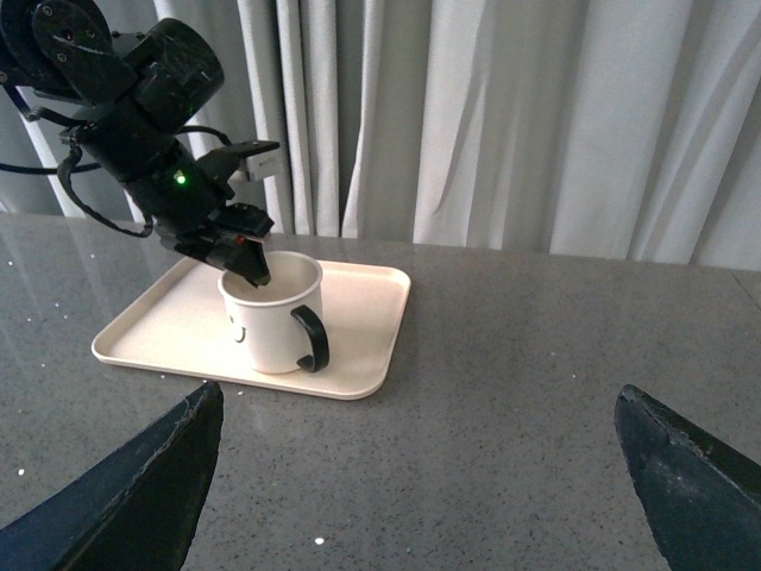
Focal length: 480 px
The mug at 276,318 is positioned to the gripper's left.
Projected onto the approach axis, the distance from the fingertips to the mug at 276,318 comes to 263 mm.
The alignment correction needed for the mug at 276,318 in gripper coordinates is 98 mm left and 153 mm down.
